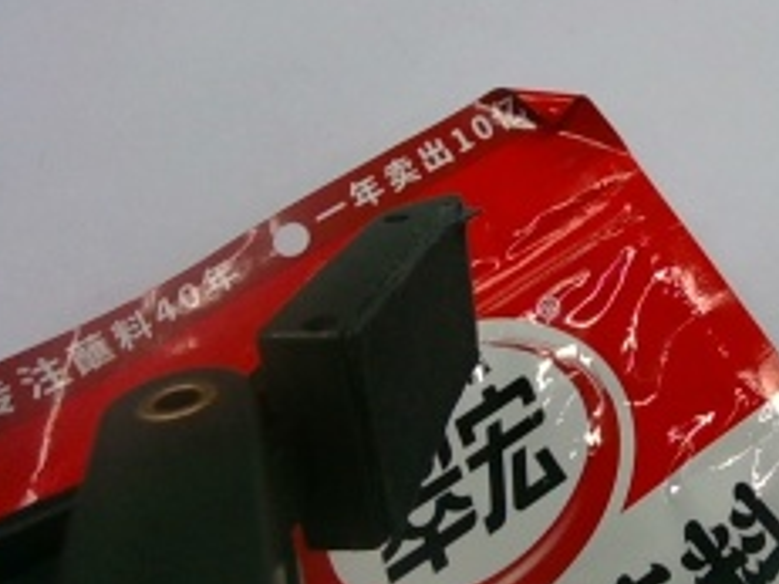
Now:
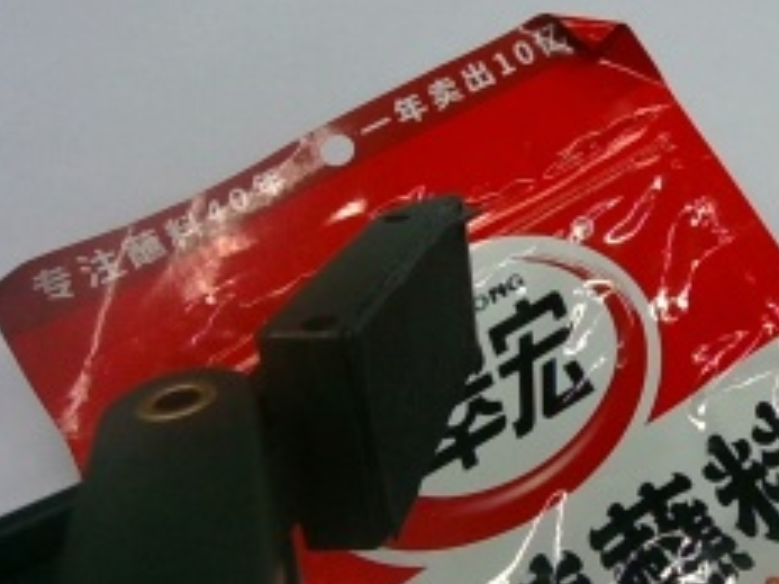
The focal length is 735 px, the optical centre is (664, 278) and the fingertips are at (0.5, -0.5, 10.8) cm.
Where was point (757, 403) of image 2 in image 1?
[734, 484]
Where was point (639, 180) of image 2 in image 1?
[604, 255]
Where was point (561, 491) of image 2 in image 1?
out of view
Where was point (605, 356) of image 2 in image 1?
[576, 440]
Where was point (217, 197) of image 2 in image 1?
[167, 295]
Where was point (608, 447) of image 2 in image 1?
[582, 539]
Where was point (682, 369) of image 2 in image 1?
[657, 451]
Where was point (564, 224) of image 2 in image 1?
[530, 305]
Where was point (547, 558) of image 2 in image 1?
out of view
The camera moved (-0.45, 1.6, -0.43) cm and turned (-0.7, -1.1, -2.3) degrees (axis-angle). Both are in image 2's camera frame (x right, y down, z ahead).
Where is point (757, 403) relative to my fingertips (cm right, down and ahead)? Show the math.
Same point in image 1: (734, 484)
Lens distortion: small
Without the rotation = (734, 484) rotated by (0.7, 1.1, 2.3) degrees = (740, 478)
Parallax in y = 478 - 403 = 75 px
Pixels from centre = 478 - 278 = 200 px
Depth = (focal length · move down - pixels from centre · move ahead) / parallax = (735 · 1.6 - 200 · (-0.43)) / 75 = (1176 - (-86)) / 75 = 1262 / 75 = 16.8 cm
Right of the camera = (x - centre x) · depth / focal length = (757 - 664) · 16.8 / 735 = 2.1 cm
Down from the camera = (y - centre y) · depth / focal length = (403 - 278) · 16.8 / 735 = 2.9 cm
From the fingertips = (right, down, depth) - fingertips = (2.1, 2.9, 16.8) - (0.5, -0.5, 10.8) = (1.6, 3.4, 6.0) cm
Is that point where the fingertips would close? no
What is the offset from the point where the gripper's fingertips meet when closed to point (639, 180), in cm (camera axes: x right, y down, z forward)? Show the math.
Same point in image 1: (604, 255)
Lens distortion: small
Without the rotation = (604, 255) rotated by (0.7, 1.1, 2.3) degrees = (619, 244)
Parallax in y = 244 - 180 = 64 px
Pixels from centre = 244 - 278 = -34 px
Depth = (focal length · move down - pixels from centre · move ahead) / parallax = (735 · 1.6 - (-34) · (-0.43)) / 64 = (1176 - 14.62) / 64 = 1161.38 / 64 = 18.1 cm
Right of the camera = (x - centre x) · depth / focal length = (639 - 664) · 18.1 / 735 = -0.6 cm
Down from the camera = (y - centre y) · depth / focal length = (180 - 278) · 18.1 / 735 = -2.4 cm
From the fingertips = (right, down, depth) - fingertips = (-0.6, -2.4, 18.1) - (0.5, -0.5, 10.8) = (-1.1, -1.9, 7.3) cm
Is that point where the fingertips would close? no
